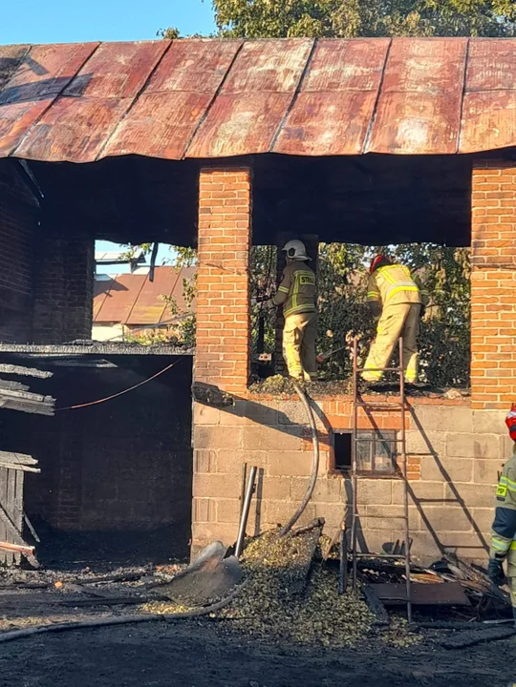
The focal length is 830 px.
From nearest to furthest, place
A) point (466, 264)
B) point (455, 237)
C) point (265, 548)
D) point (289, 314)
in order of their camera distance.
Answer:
point (265, 548)
point (289, 314)
point (455, 237)
point (466, 264)

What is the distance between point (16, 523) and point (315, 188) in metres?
5.78

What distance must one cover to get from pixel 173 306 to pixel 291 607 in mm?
13609

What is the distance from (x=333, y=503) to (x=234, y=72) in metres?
5.57

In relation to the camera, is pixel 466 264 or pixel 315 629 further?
pixel 466 264

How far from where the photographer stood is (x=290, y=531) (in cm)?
894

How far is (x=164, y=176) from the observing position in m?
11.2

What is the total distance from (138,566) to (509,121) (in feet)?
22.6

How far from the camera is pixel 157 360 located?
1083cm

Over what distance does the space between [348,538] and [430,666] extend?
2.67 metres

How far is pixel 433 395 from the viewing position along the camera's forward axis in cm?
909

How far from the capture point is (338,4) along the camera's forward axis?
18344 mm

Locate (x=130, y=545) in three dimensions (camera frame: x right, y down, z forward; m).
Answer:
(-1.89, 3.00, 12.30)

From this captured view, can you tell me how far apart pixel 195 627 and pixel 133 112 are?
6095 mm

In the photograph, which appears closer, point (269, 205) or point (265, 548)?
point (265, 548)

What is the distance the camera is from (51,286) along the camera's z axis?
13008mm

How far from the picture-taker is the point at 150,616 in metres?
7.36

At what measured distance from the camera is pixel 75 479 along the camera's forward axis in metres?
13.1

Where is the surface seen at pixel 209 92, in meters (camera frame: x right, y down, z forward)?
(-0.60, -3.12, 10.29)

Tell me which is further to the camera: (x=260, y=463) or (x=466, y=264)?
(x=466, y=264)

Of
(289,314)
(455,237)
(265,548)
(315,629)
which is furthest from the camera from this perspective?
(455,237)

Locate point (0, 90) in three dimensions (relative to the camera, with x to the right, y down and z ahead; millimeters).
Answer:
(-3477, -3425, 11195)

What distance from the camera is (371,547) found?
8.92 metres
